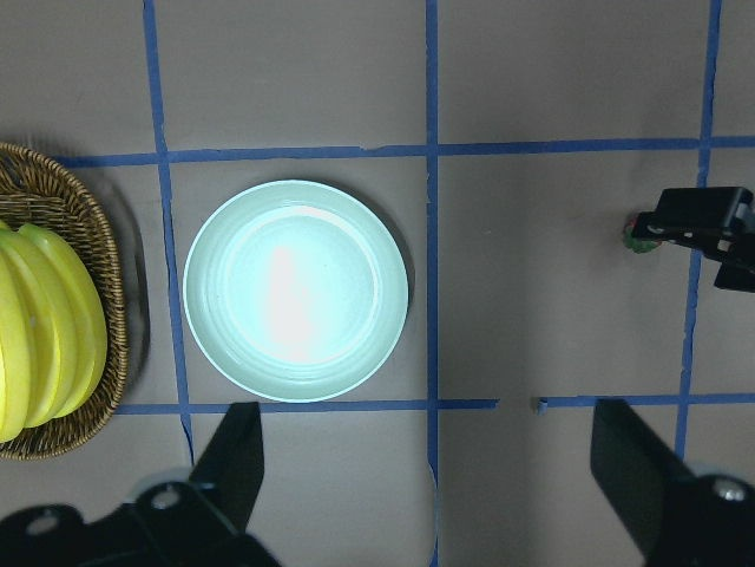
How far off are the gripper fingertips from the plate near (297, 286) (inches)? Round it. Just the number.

14

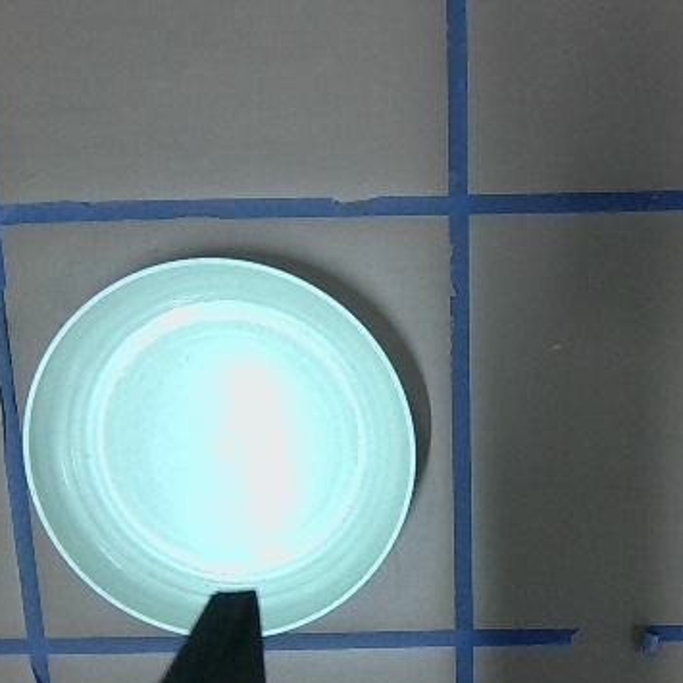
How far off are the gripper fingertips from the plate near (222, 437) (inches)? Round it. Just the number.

13

